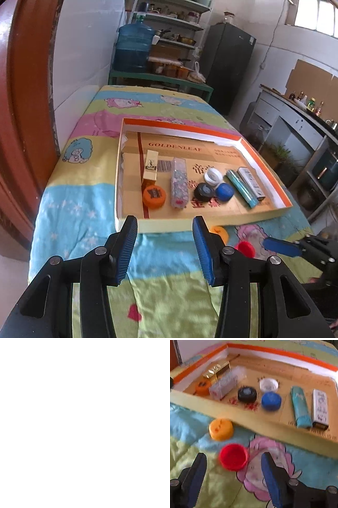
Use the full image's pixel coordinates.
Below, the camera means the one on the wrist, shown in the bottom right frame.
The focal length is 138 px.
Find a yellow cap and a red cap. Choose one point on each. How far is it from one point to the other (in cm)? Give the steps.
Yellow cap: pixel (221, 429), depth ≈ 16.4 cm
Red cap: pixel (233, 459), depth ≈ 14.4 cm
Gap in the image plane ≈ 3.5 cm
Depth gap = 16.4 - 14.4 = 2.0 cm
Distance = sqrt(gap in the image plane^2 + depth gap^2) = sqrt(3.5^2 + 2.0^2) = 4.0 cm
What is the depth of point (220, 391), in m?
0.208
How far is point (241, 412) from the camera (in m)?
0.153
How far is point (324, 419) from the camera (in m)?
0.161
